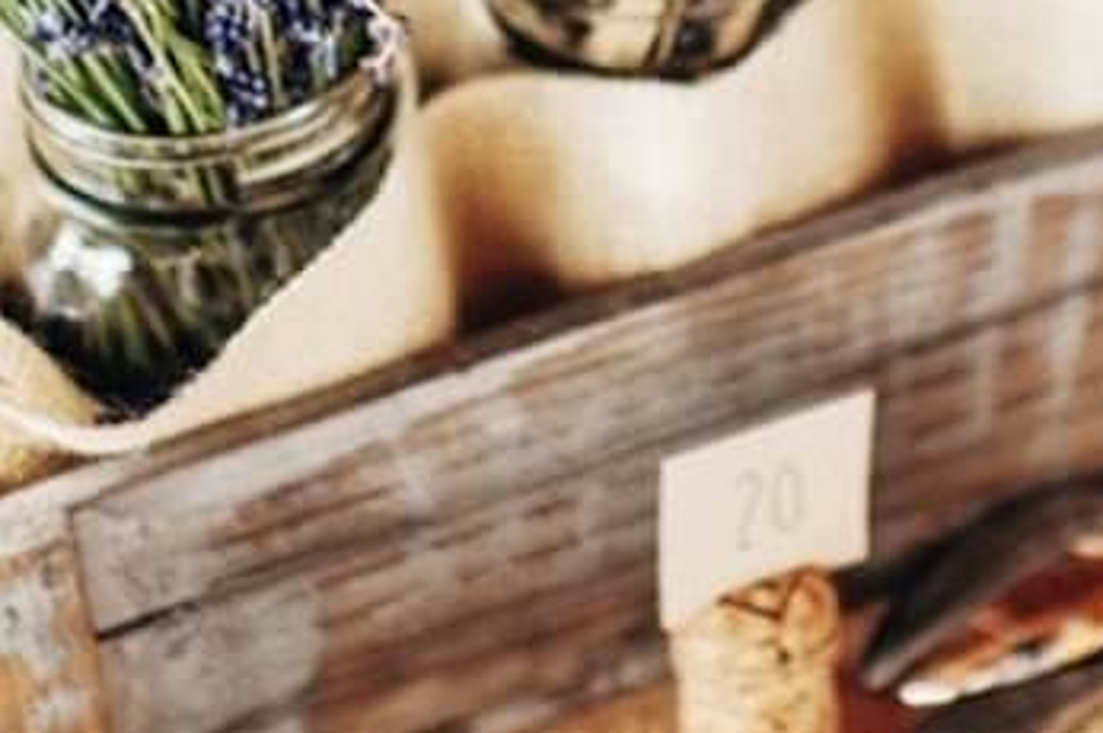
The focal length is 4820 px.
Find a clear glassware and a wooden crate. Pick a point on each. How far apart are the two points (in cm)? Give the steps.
Clear glassware: at (186, 231), depth ≈ 81.7 cm
Wooden crate: at (575, 415), depth ≈ 84.3 cm
Offset in the image plane ≈ 7.4 cm
Depth offset = 84.3 - 81.7 = 2.6 cm
Straight-line distance = √(offset in the image plane² + depth offset²) = √(7.4² + 2.6²) = 7.8 cm
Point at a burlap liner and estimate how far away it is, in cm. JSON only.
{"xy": [702, 138], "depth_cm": 84.2}
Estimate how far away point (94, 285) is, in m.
0.83
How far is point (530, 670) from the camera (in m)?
0.87
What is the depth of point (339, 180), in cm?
82.8
